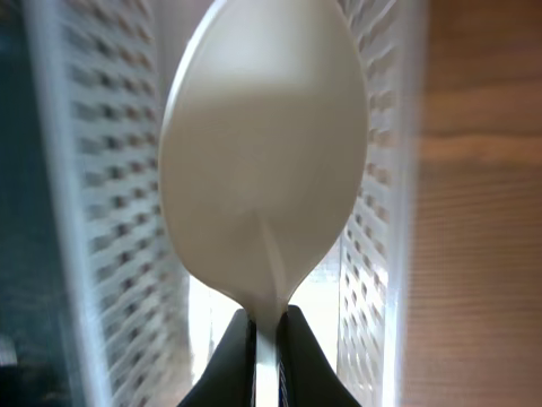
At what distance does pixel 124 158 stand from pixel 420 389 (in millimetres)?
231

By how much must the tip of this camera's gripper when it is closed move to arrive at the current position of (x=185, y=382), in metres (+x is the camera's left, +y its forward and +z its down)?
(0.054, 0.148, 0.086)

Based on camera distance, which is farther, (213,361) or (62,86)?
(62,86)

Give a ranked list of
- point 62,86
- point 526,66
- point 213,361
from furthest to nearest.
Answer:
point 526,66 → point 62,86 → point 213,361

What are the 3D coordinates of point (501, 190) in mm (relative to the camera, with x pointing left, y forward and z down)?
(-131, 211, -7)

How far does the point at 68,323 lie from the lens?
0.242m

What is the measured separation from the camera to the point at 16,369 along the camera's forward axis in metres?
0.250

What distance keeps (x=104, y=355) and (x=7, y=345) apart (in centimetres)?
14.3

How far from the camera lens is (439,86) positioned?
202 millimetres

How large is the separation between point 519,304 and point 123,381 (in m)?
0.228

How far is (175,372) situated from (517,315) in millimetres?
217

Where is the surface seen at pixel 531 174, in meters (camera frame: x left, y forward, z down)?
(-0.146, 0.208, -0.016)

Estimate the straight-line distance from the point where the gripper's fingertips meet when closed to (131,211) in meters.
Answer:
0.114

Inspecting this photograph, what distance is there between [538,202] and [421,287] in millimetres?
80

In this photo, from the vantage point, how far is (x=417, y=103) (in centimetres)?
20.5

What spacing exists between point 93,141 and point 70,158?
17 millimetres

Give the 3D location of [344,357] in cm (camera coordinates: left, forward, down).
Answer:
(-4.8, 24.1, 10.1)

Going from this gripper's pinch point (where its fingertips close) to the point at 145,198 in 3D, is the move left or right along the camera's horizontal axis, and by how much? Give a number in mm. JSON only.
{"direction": "left", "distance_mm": 65}

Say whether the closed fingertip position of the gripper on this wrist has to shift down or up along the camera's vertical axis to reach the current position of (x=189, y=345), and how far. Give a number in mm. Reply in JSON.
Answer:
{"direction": "down", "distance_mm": 57}

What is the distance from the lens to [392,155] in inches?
8.33

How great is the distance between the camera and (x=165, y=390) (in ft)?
0.727

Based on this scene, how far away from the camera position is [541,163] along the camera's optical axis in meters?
0.206

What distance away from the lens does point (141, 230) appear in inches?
7.55

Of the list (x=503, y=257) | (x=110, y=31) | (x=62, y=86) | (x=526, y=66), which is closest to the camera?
(x=62, y=86)

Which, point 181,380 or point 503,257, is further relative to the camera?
point 181,380

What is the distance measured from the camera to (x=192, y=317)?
9.09 inches
